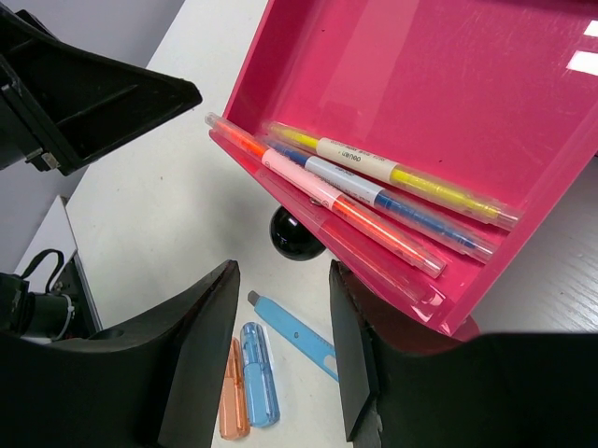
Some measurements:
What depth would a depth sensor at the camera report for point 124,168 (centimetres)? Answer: 59.6 cm.
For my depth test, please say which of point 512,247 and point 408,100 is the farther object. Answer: Point 408,100.
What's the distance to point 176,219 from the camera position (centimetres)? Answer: 46.5 cm.
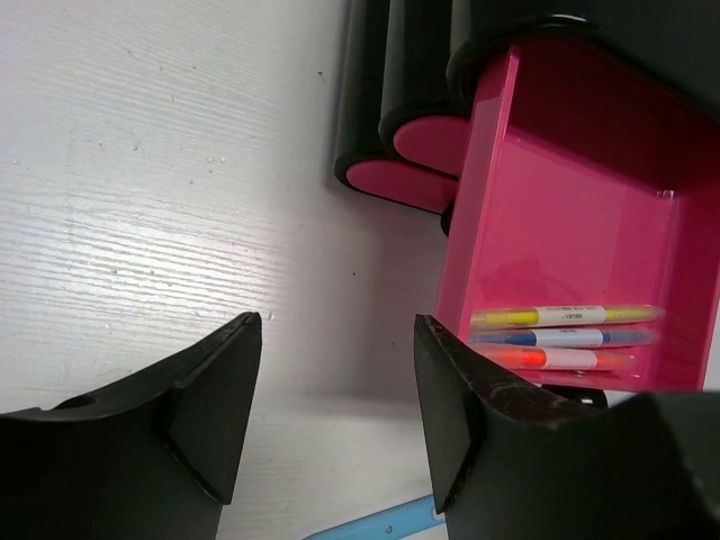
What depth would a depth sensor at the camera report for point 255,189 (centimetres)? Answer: 28.5 cm.
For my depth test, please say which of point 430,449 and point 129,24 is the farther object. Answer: Point 129,24.
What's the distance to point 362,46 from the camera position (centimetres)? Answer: 28.4 cm.
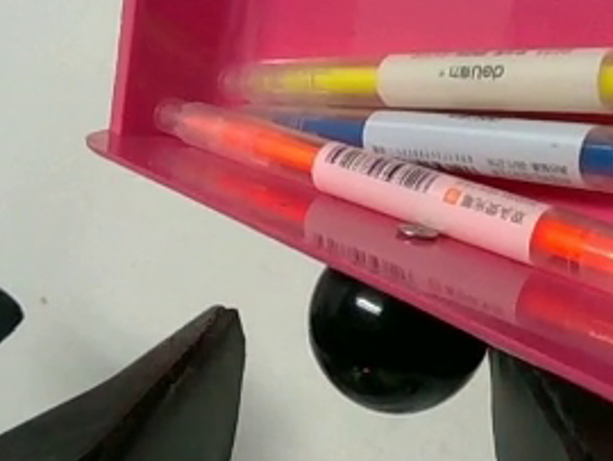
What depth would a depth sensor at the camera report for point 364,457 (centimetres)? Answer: 31.3 cm.
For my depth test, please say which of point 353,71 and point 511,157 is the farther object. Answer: Point 353,71.
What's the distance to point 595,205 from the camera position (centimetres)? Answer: 12.4 cm.
